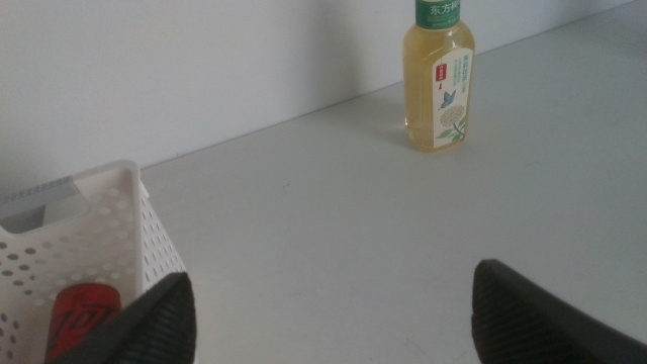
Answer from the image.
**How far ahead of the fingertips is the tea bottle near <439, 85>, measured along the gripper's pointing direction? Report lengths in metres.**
About 0.35 m

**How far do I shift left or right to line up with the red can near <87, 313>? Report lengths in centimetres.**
21 cm to the left

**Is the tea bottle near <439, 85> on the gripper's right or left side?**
Right

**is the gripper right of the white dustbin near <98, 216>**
Yes

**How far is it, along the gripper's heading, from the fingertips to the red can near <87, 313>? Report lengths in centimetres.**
About 23 cm

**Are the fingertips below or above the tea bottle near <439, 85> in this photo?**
Below

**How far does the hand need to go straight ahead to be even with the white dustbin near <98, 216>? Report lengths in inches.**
About 11 in

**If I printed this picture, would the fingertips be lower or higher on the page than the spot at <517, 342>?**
Higher

